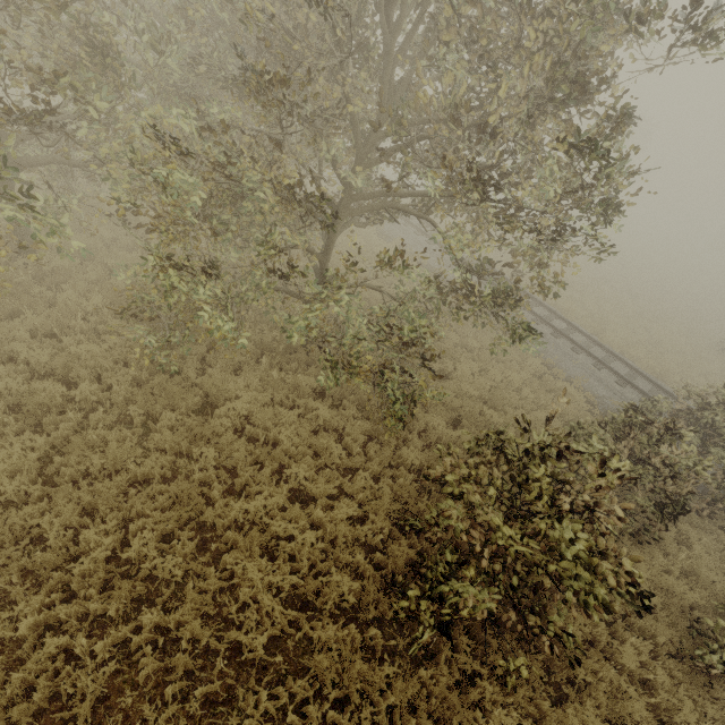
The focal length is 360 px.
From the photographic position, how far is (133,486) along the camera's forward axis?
21.1 ft

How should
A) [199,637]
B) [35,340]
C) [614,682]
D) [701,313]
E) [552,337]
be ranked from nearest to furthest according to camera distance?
[199,637] < [614,682] < [35,340] < [552,337] < [701,313]

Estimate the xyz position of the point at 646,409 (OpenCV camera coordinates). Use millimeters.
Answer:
(8648, 1433, 11047)

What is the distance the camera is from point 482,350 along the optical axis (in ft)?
44.6

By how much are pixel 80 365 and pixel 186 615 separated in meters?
5.47

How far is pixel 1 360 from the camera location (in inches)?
292

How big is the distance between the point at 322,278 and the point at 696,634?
36.5 feet

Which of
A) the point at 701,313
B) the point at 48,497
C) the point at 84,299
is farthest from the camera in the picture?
the point at 701,313

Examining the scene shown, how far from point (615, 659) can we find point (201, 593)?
24.3ft

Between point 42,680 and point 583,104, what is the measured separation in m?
10.0

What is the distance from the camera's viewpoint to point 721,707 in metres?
6.46

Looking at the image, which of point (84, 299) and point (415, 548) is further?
point (84, 299)

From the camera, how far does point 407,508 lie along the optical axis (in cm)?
740

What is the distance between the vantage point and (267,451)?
780 centimetres

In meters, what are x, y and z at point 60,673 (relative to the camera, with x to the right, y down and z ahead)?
(-3.80, 3.91, 4.56)

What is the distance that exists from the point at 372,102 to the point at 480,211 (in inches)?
141

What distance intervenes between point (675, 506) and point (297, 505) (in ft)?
25.5

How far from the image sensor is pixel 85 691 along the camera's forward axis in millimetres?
4512

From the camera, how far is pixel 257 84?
15.2 ft

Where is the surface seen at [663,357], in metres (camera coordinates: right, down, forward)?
(14.92, -0.25, 17.98)

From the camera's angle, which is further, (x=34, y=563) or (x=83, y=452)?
(x=83, y=452)

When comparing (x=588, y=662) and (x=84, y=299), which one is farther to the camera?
(x=84, y=299)

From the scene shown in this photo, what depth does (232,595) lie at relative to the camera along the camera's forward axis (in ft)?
18.8
